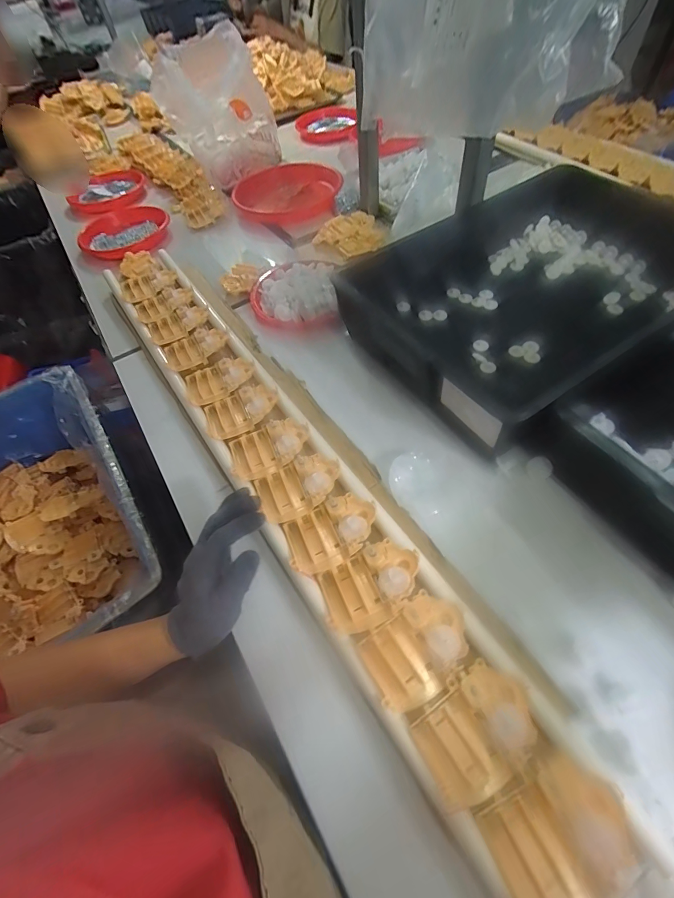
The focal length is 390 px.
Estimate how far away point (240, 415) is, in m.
0.508
